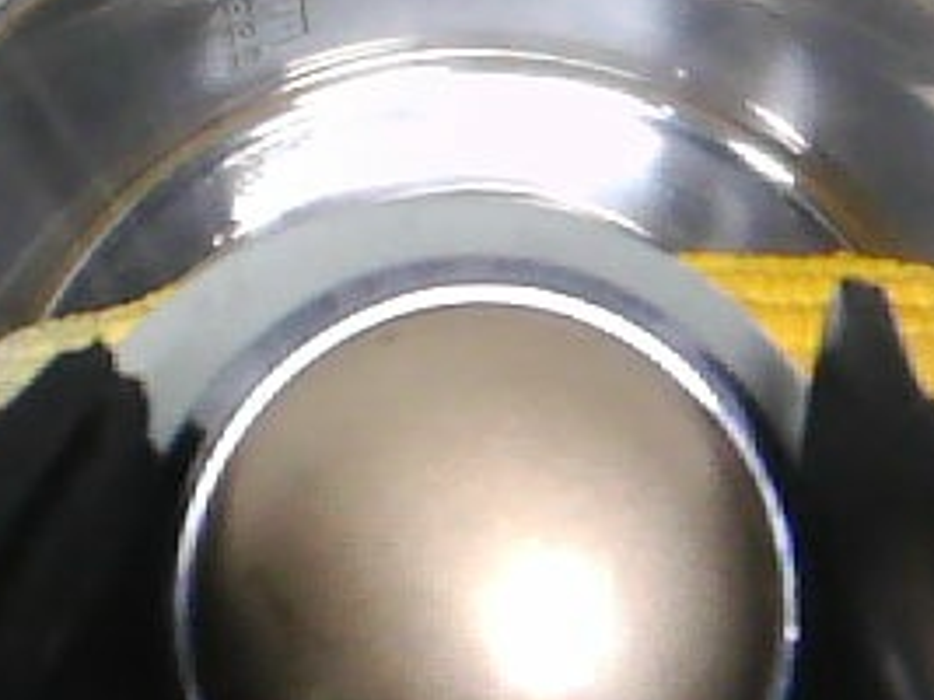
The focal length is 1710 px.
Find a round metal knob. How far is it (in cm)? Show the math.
Position in the image: (491, 565)
Edge pixels: (183, 610), (788, 610)
Size in pixels = 788 - 183 = 605 px
Physical size ~ 3.7 cm
Depth = focal length * physical size / size in pixels = 1710 * 3.7 / 605 = 10.5 cm
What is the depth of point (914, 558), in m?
0.097
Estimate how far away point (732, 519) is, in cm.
10.7
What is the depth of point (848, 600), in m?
0.105
